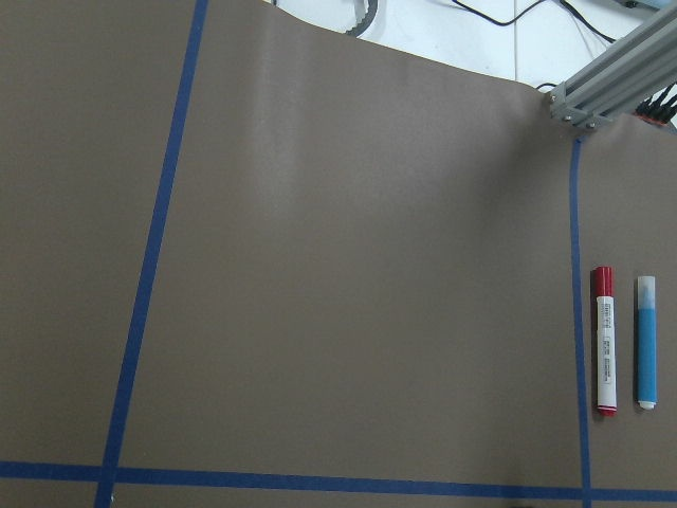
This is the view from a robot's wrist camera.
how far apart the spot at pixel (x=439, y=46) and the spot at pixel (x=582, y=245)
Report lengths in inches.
About 12.7 in, straight-line.
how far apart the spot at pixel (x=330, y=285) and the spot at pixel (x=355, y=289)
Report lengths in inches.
About 0.9 in, straight-line.
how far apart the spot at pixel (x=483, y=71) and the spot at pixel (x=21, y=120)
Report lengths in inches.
About 21.3 in, straight-line.
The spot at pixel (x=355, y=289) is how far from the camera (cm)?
I'd estimate 41.8 cm.
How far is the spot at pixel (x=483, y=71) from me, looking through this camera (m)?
The depth is 0.658 m.
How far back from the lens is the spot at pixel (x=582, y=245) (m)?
I'd estimate 0.505 m.
